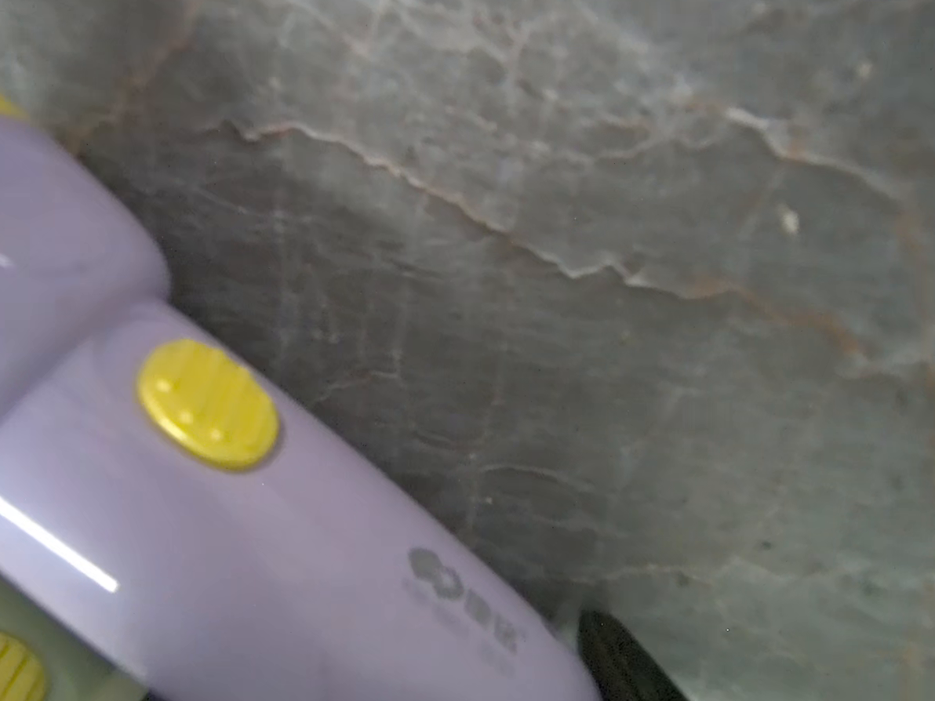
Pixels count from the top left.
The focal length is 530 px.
Relative to my gripper, is the lilac flashlight at (167, 486) on the left or the right?
Answer: left
Homework: in the wrist camera image, how far above or below the gripper axis is the lilac flashlight at (167, 486)?
Answer: 5.1 centimeters up
